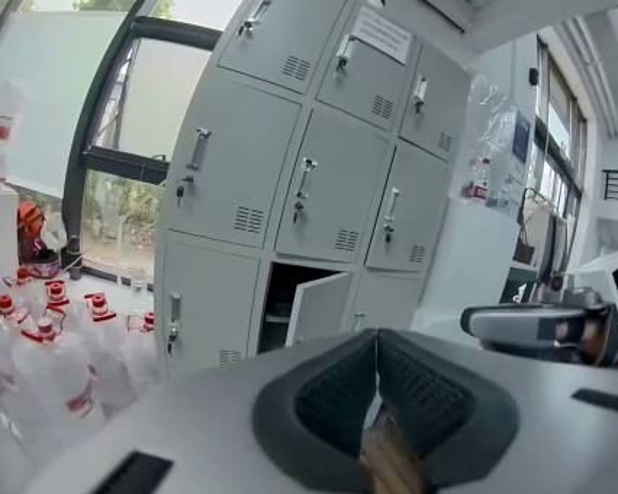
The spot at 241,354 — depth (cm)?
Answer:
About 70 centimeters.
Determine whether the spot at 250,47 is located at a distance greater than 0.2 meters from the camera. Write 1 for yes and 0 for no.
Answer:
1
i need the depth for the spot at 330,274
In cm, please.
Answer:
About 71 centimeters.
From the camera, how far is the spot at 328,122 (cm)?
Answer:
About 57 centimeters.
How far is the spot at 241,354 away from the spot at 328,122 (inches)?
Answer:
About 30 inches.
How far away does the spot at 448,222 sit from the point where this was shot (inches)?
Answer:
About 29 inches.
